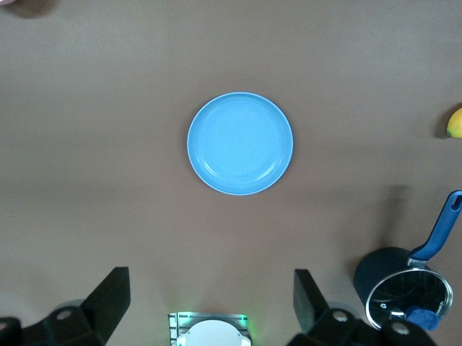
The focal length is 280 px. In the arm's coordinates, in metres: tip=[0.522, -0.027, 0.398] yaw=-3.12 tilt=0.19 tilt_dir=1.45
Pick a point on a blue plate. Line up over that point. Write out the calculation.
Blue plate: at (240, 136)
Spot straight below the gripper: (230, 143)
Gap right in the image ≈ 0.019 m
Gap up in the image ≈ 0.015 m
Image right, in the arm's axes = (cos(yaw), sin(yaw)) = (cos(-3.12), sin(-3.12)) = (-1.000, -0.022)
Image up, in the arm's axes = (-sin(yaw), cos(yaw)) = (0.022, -1.000)
Move = gap right · image right + gap up · image up = 0.019 · (-1.000, -0.022) + 0.015 · (0.022, -1.000) = (-0.019, -0.015) m
Goal = tip + move = (0.522, -0.027) + (-0.019, -0.015) = (0.503, -0.042) m
Distance to move = √((-0.019)² + (-0.015)²) = 0.024 m
Lined up already (within 0.02 m)? 0.024 ≥ 0.02, so no
